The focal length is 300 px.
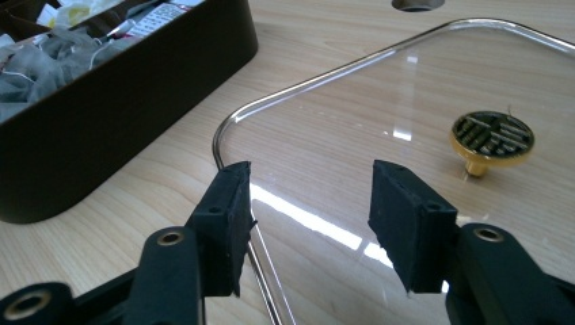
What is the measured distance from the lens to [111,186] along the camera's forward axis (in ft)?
0.64

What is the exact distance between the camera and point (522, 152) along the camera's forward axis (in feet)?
0.41

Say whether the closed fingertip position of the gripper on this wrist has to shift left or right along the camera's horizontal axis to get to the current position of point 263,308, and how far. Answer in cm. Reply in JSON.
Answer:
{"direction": "left", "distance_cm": 1.9}

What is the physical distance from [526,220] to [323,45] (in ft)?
0.66

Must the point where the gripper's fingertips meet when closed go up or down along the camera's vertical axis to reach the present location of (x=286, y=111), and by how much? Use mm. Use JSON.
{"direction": "up", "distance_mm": 43}

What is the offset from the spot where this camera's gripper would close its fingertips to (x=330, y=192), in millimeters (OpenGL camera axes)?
(15, -10, -51)

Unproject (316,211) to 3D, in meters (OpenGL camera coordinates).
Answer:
(0.016, -0.026, -0.157)

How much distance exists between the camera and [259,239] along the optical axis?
152 mm

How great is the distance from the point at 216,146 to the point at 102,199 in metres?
0.08

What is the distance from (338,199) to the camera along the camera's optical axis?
0.16 m

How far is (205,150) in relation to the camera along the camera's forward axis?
0.662 ft

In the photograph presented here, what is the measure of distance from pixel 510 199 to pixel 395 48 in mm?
153

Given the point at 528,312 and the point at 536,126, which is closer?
the point at 528,312

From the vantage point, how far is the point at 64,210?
18.6 cm

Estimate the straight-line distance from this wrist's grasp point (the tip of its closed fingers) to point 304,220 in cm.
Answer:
4.9

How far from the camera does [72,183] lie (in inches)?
7.14

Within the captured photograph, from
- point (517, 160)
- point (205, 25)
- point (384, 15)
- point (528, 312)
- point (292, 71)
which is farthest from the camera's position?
point (384, 15)

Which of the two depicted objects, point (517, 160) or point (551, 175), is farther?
point (551, 175)

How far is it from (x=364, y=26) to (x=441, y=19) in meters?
0.07

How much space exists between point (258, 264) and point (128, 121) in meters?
0.13

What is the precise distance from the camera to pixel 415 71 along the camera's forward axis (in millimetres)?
220

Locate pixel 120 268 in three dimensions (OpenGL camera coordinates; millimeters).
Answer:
(-88, -56, -154)

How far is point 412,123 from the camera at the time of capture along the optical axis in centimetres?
18.6

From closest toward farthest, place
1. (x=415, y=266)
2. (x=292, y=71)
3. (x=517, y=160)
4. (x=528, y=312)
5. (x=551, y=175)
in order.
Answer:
1. (x=528, y=312)
2. (x=415, y=266)
3. (x=517, y=160)
4. (x=551, y=175)
5. (x=292, y=71)

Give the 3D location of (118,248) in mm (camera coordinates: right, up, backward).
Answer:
(-93, -48, -162)

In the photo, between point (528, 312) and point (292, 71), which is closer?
point (528, 312)

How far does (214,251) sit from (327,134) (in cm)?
13.5
